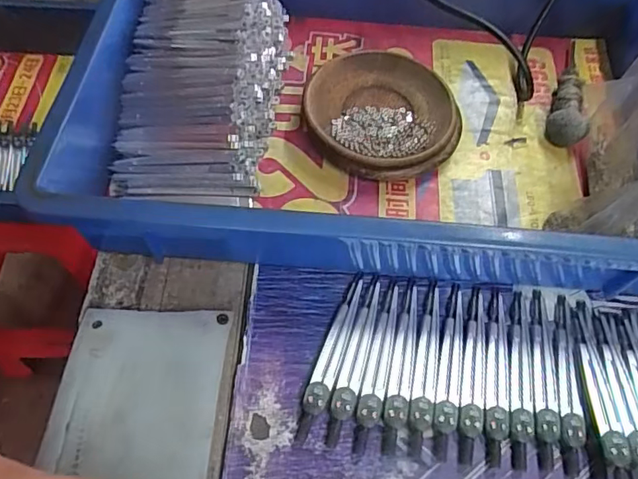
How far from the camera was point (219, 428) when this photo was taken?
30.9 centimetres

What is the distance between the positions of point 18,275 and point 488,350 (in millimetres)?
959

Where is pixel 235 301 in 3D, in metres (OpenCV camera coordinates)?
(-0.055, 0.041, 0.345)

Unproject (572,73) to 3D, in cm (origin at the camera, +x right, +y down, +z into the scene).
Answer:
(21.2, -13.8, 43.0)

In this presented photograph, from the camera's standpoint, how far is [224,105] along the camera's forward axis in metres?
0.348

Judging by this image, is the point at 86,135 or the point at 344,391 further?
the point at 86,135

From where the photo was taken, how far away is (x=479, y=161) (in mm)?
402

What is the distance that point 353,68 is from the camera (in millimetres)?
421

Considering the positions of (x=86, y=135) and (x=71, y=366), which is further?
(x=86, y=135)

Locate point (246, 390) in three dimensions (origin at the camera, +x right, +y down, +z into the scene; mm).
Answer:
(-44, 92, 315)

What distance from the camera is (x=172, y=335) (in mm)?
328

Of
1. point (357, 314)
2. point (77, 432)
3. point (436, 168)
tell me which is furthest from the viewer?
point (436, 168)

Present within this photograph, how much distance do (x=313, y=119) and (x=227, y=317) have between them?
0.153 metres

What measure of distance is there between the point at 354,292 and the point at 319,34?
25.1cm

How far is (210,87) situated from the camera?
355 millimetres

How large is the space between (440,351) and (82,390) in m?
0.218

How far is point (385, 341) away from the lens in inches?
13.10

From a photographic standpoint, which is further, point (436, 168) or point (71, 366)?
point (436, 168)

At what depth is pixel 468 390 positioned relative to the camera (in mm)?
315

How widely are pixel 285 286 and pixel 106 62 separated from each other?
0.207 m

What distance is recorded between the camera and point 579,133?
393 millimetres

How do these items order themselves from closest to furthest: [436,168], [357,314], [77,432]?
[77,432]
[357,314]
[436,168]

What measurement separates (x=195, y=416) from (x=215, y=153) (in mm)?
169
